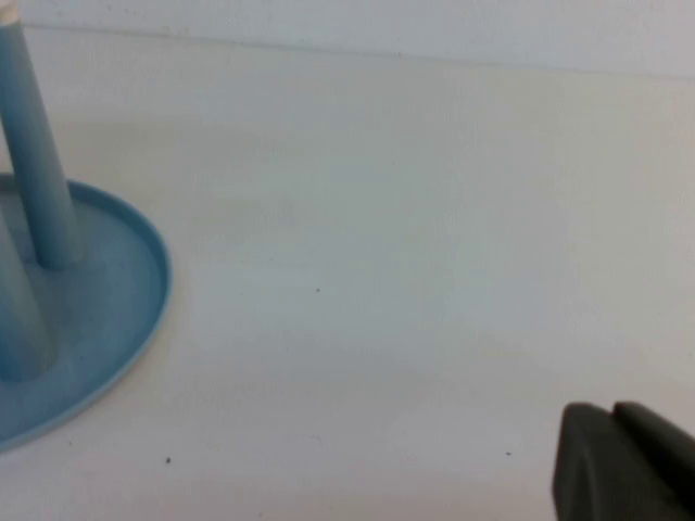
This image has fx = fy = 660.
nearer of point <74, 486> and point <630, 424>: point <630, 424>
point <40, 445> distance from viewpoint (mm): 264
front-most of point <465, 167>, point <615, 380>: point <615, 380>
distance camera to point <470, 384> (mm): 309
point <396, 341> camera range (mm): 324
